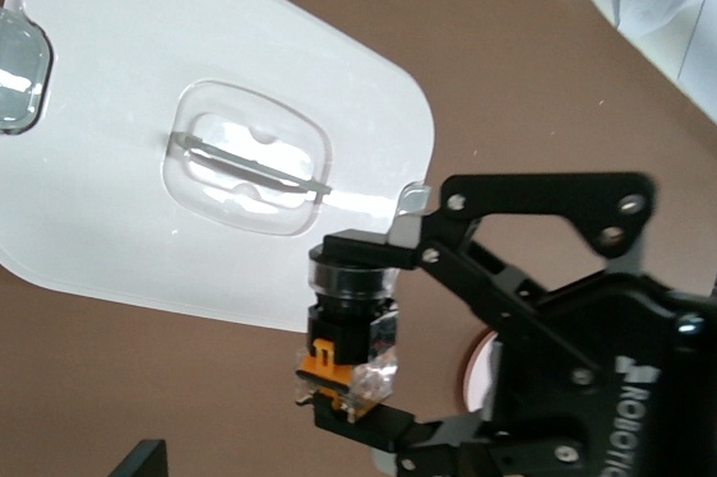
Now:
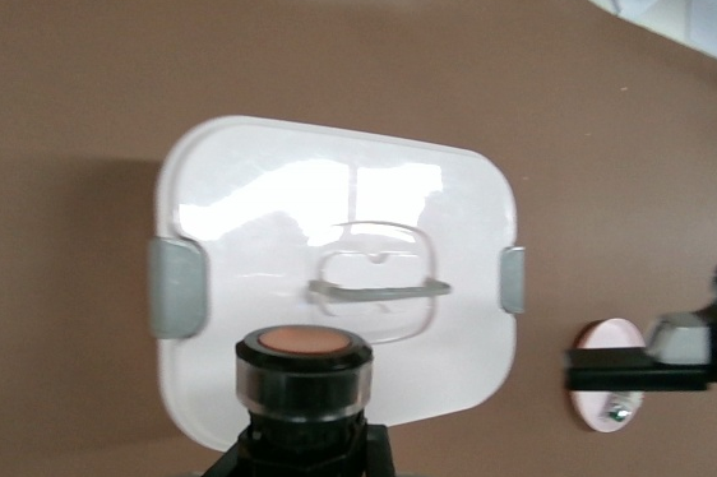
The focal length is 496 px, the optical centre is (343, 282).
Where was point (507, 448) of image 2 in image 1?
hidden
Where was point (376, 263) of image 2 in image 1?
[260, 142]
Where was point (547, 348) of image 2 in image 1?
[453, 331]
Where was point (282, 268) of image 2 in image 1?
[144, 103]
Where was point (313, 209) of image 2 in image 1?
[198, 55]
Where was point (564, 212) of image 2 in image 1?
hidden
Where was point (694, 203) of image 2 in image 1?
hidden
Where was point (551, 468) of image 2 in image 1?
hidden
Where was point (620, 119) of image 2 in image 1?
[590, 131]
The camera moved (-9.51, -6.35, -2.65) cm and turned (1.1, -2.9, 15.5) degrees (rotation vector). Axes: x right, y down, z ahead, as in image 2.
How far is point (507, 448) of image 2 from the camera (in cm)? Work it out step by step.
Match in image 1: hidden, so can't triangulate
Estimated depth ~ 69.6 cm
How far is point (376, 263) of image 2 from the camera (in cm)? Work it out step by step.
Match in image 1: (260, 142)
Lens distortion: small
Without the rotation = (260, 142) rotated by (-1.1, 2.9, -15.5) degrees = (253, 177)
Shift in x = 253 - 376 = -123 px
Pixels from centre = 253 - 343 = -90 px
Depth = (focal length * move right - pixels from centre * move ahead) / shift = (496 * (-9.51) - (-90) * (-2.65)) / (-123) = (-4716.96 - 238.5) / (-123) = -4955.46 / (-123) = 40.3 cm
